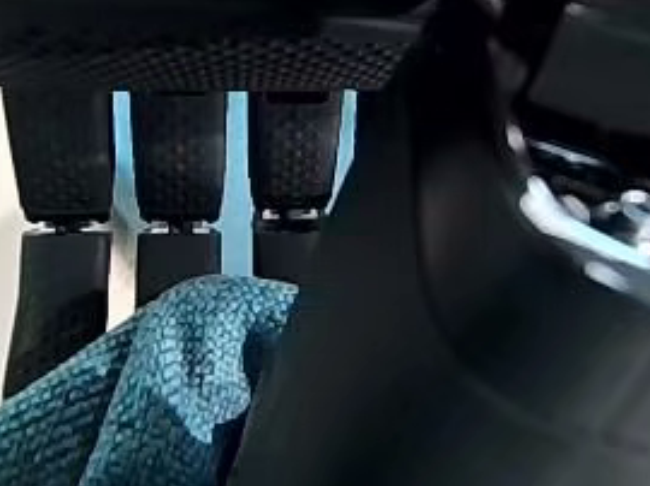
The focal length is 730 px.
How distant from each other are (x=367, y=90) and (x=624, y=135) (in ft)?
0.091

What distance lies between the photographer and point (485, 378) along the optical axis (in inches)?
2.57

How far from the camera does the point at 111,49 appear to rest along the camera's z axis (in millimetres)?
76

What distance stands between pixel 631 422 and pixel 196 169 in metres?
0.094

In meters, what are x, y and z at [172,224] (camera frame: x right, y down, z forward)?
(-0.032, -0.004, 0.149)

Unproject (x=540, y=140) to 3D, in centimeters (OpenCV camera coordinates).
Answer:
(1.9, -0.9, 6.6)

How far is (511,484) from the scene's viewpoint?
0.227ft

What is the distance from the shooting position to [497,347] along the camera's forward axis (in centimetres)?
6.4

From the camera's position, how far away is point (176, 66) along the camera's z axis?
81 millimetres

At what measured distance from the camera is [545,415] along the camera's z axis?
0.065 m

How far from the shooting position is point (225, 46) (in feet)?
0.243

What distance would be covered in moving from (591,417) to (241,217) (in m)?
0.094

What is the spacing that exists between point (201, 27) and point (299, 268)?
0.076m

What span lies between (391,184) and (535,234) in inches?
0.61

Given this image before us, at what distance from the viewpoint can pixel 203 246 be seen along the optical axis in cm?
15.3

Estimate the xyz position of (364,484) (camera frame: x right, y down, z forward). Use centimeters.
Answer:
(0.4, 2.3, 7.5)

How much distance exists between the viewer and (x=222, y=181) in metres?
0.143
